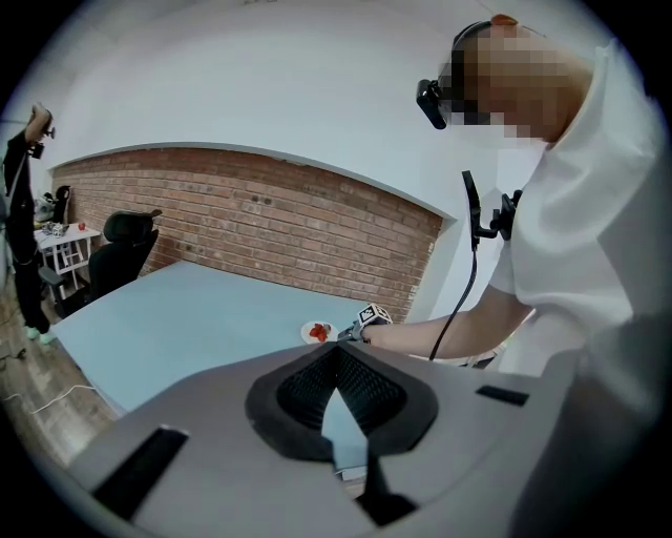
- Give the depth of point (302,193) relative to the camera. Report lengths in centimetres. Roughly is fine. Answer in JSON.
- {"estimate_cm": 77}
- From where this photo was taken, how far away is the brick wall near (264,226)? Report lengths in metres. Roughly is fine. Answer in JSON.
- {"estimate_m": 0.79}
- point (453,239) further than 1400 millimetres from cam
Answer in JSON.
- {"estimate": false}
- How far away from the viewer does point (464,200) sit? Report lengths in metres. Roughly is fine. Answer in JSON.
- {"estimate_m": 0.74}
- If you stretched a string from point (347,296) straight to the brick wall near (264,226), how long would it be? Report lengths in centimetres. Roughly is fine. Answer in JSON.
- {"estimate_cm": 63}
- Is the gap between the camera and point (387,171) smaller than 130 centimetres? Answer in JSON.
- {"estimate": true}
